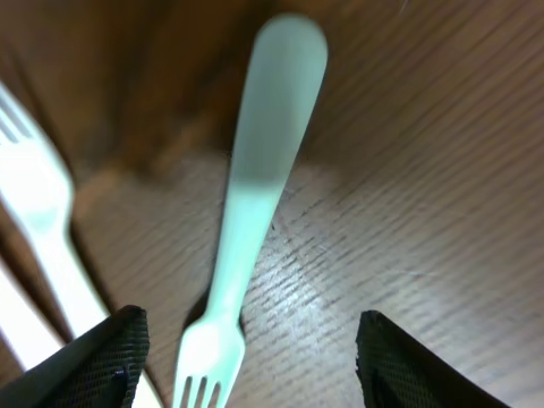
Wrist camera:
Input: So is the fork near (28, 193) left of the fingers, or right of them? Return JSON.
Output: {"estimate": "left"}
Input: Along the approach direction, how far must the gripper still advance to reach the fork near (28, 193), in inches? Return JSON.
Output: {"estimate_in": 2.0}
